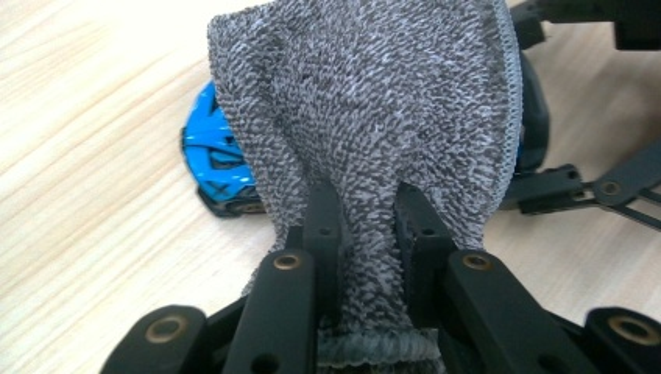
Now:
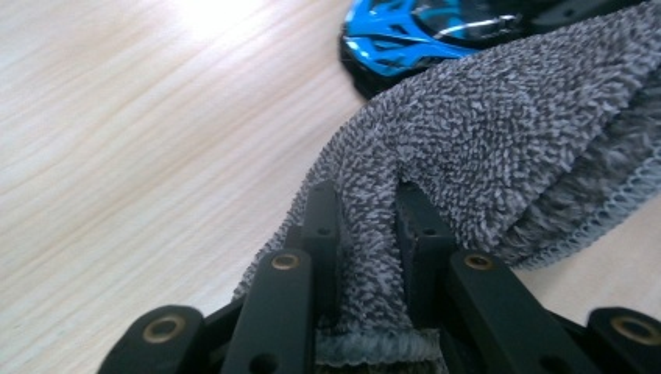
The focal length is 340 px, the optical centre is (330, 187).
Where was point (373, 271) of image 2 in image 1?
moved
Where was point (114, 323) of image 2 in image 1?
out of view
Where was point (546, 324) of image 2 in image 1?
on the gripper
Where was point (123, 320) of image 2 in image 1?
out of view
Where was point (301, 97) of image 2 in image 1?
[144, 204]
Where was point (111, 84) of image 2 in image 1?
out of view
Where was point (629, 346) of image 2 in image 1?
on the gripper
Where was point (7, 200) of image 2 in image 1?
out of view
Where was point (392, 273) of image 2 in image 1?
moved
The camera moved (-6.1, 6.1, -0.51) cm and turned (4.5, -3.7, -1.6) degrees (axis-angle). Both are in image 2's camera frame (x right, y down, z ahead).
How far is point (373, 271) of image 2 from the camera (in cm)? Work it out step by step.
Match in image 1: it moved, so can't triangulate
Depth: about 8.1 cm
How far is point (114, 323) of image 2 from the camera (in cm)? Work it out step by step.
Match in image 1: out of view, so can't triangulate
Depth: about 12.8 cm
